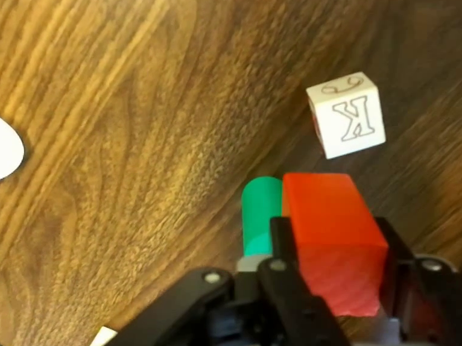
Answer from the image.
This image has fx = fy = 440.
**Set the gripper width for the pale lettered cube at (348, 117): how wide is it?**
Roughly 1.3 inches.

**I'd like to know the distance between the orange block at (338, 216) and the pale lettered cube at (348, 117).**
Roughly 3.0 inches.

**between the orange block at (338, 216) and the pale lettered cube at (348, 117) which is further from camera**
The pale lettered cube.

